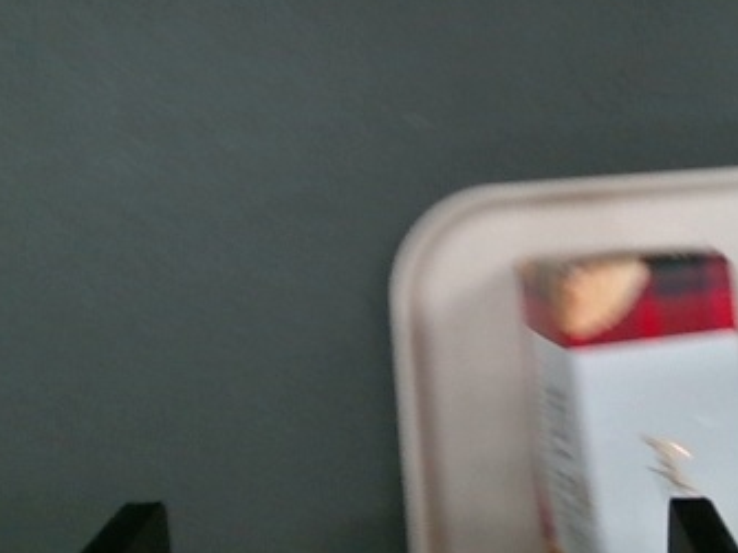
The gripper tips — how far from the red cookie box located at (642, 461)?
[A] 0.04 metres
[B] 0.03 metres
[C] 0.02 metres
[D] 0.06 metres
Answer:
D
